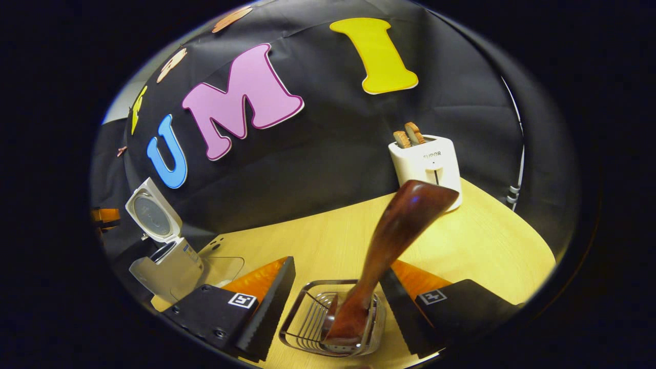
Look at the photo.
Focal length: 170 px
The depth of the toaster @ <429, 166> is 24.2 centimeters.
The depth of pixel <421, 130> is 38.3 centimeters.
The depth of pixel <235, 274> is 34.9 centimeters.
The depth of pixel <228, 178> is 47.9 centimeters.
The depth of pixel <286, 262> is 12.8 centimeters.
